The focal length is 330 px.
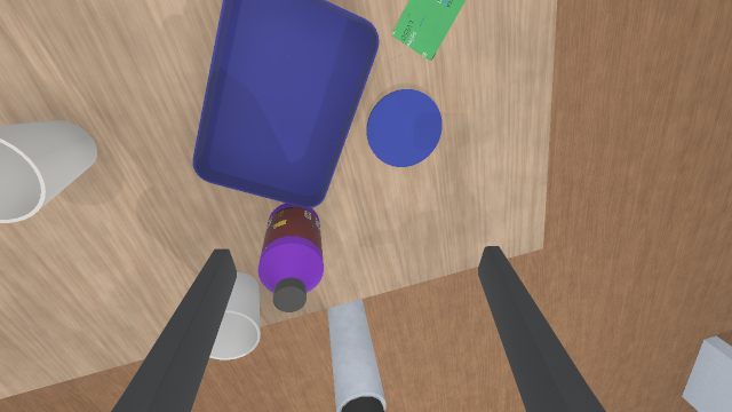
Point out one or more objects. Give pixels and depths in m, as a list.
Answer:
- card [427, 24]: 0.353 m
- cup [237, 327]: 0.429 m
- coaster [404, 127]: 0.394 m
- bottle [292, 255]: 0.319 m
- tray [281, 96]: 0.358 m

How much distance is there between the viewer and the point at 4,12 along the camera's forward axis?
292 mm

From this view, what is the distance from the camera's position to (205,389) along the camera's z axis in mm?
1490

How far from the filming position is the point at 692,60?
3.945ft

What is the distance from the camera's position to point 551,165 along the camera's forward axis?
50.90 inches

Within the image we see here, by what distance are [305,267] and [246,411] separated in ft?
5.478

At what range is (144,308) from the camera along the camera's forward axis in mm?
444

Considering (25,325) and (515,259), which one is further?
(515,259)

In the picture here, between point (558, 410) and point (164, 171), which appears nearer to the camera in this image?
point (558, 410)

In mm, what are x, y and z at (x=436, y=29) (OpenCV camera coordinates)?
(77, -193, 357)

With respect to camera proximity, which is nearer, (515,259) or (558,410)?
(558,410)

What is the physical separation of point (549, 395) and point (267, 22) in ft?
1.200

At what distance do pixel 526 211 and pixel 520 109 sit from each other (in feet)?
0.500

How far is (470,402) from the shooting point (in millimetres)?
1876

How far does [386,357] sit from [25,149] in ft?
5.242

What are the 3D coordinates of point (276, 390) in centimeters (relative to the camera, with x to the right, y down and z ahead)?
(-43.1, 88.6, 157.0)

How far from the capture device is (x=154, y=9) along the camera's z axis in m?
0.310

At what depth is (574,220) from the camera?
1432mm
